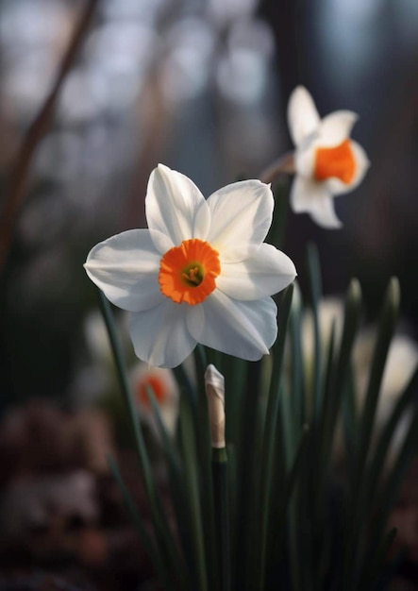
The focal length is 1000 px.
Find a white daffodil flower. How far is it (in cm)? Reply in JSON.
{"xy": [195, 270], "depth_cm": 33.6}
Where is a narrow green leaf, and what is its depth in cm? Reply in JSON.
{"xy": [193, 490], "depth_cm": 40.3}
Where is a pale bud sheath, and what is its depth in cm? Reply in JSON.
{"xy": [215, 405], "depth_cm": 33.6}
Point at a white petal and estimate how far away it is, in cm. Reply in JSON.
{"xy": [235, 325], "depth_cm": 33.3}
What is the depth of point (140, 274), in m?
0.34
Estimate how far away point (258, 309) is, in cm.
33.5
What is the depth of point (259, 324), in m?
0.33
